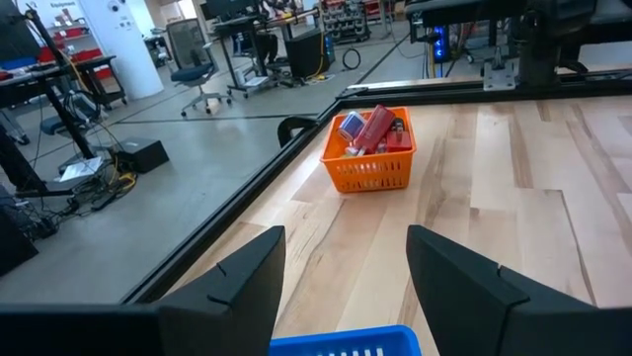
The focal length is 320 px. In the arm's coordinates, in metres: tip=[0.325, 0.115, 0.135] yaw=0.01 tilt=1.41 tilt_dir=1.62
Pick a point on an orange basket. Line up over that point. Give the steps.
Orange basket: pixel (368, 159)
Where the gripper would land: below the image
Error right in the image ≈ 0.027 m
Error up in the image ≈ 0.253 m
Image right, in the arm's axes = (cos(yaw), sin(yaw)) = (cos(0.01), sin(0.01)) = (1.000, 0.010)
Image up, in the arm's axes = (-sin(yaw), cos(yaw)) = (-0.010, 1.000)
Move = error right × image right + error up × image up = 0.027 × (1.000, 0.010) + 0.253 × (-0.010, 1.000) = (0.024, 0.253) m
New position = tip + move = (0.325, 0.115) + (0.024, 0.253) = (0.349, 0.368) m
Distance to move = √(0.024² + 0.253²) = 0.254 m
Already lined up (within 0.02 m)? 0.254 ≥ 0.02, so no
